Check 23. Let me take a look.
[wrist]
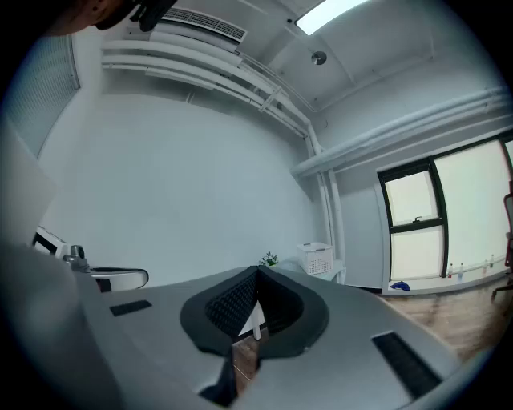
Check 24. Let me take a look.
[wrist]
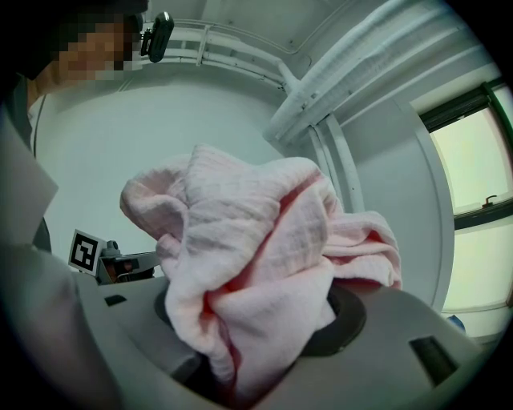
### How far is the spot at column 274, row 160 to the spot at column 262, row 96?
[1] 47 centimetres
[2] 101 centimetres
[2]

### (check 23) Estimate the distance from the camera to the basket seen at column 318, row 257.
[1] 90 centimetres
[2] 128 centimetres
[1]

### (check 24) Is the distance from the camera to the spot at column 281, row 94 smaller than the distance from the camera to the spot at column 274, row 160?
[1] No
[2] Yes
[1]

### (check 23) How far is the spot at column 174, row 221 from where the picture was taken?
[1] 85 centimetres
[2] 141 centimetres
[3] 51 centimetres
[1]

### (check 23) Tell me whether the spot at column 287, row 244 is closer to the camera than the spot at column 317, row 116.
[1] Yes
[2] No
[1]

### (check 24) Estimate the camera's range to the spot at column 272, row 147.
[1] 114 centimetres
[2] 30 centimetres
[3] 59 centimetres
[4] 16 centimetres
[1]

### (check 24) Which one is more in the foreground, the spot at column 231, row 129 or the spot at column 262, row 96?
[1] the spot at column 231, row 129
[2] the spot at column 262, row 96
[1]

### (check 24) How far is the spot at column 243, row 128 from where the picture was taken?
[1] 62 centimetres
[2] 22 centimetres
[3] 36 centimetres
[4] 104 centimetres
[4]

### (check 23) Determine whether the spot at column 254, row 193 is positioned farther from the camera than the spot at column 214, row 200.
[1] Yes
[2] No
[1]

